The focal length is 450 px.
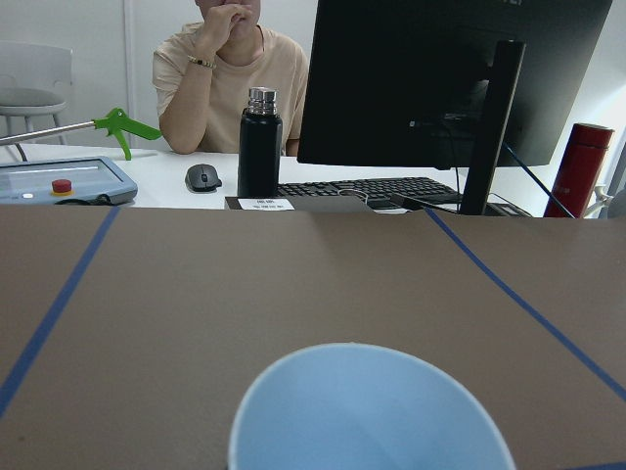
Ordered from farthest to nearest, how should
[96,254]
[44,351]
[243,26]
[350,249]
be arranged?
[243,26] > [350,249] > [96,254] > [44,351]

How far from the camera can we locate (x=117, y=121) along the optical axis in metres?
1.008

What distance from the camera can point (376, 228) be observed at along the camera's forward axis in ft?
1.861

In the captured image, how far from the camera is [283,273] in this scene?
435mm

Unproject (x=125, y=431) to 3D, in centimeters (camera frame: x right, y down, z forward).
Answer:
(-10.3, 10.9, 24.8)

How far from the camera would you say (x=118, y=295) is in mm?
370

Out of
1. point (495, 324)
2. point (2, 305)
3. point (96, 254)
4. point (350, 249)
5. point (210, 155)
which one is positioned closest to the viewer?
point (2, 305)

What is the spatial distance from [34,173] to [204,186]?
0.303 m

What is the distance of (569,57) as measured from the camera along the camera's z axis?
2.492 feet

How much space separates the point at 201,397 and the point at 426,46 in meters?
0.584

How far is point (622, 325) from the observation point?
41.3 centimetres

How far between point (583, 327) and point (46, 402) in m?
0.420

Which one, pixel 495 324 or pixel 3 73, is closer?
pixel 495 324

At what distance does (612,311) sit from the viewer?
43.4 centimetres

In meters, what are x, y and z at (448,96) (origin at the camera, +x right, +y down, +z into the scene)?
(0.212, -0.214, 0.706)

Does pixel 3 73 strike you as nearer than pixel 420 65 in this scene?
No

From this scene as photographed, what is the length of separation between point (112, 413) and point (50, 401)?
39mm

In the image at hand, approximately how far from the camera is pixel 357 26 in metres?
0.617

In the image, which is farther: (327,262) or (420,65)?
(420,65)

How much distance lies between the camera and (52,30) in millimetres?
1900

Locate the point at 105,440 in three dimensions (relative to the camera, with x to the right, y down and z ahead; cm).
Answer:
(-11.2, 11.1, 24.2)

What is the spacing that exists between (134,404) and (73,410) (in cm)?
3.3

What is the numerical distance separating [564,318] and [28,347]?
435 millimetres
